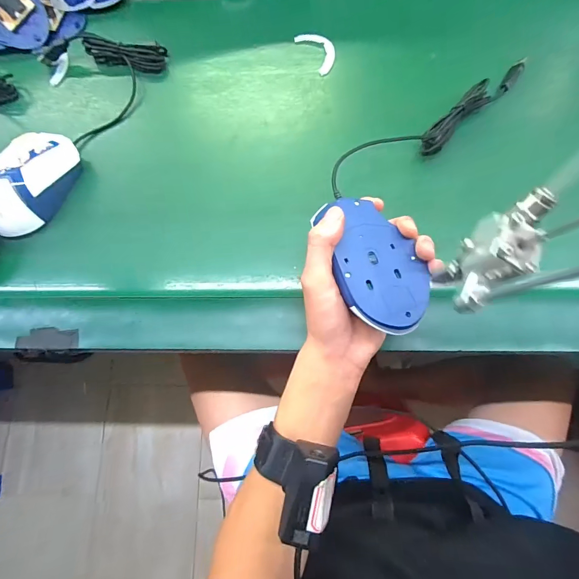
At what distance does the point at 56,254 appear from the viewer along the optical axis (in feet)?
1.28

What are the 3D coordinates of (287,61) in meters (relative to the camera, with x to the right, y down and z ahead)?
(-0.003, -0.279, 0.423)

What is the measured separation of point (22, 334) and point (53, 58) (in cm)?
35.9

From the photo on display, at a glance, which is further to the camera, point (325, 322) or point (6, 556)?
point (6, 556)

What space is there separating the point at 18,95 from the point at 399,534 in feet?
2.27

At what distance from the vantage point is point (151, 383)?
109.4cm

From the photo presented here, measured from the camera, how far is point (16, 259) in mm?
376

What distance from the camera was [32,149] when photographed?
372 mm

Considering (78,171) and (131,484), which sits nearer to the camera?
(78,171)

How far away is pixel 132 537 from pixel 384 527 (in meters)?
1.00

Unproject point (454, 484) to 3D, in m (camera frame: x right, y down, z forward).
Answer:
(0.200, 0.236, 0.418)

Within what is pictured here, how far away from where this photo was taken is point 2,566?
1.06 meters

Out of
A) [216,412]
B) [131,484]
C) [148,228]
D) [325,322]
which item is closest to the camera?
[325,322]

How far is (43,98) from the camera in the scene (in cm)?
44.2

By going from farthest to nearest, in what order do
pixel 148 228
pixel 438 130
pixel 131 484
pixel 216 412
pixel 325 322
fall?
1. pixel 131 484
2. pixel 216 412
3. pixel 148 228
4. pixel 438 130
5. pixel 325 322

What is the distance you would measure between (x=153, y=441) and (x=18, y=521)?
0.45 metres

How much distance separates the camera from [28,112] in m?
0.44

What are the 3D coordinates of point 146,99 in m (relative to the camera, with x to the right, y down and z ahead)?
(-0.178, -0.237, 0.430)

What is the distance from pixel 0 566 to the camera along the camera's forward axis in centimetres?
106.1

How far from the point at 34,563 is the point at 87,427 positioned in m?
0.41

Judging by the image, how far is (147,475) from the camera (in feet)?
3.47

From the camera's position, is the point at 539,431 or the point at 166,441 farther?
the point at 166,441

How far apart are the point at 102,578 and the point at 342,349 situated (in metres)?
1.26
